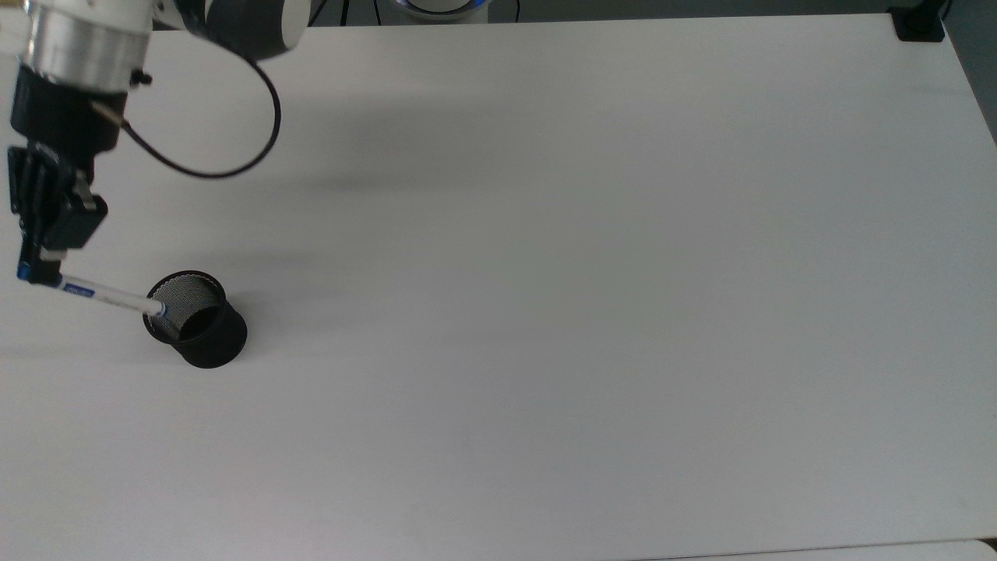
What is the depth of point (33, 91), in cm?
51.3
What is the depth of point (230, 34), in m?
0.582
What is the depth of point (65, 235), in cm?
54.5
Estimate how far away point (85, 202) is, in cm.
53.3
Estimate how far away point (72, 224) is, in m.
0.539
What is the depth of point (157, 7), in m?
0.584
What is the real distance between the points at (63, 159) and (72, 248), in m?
0.074
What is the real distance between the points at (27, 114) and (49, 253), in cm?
11.5
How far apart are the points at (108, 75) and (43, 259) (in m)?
0.165
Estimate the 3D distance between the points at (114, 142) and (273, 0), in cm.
17.3
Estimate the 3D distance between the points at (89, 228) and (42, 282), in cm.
7.3
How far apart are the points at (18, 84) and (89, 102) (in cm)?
4.8
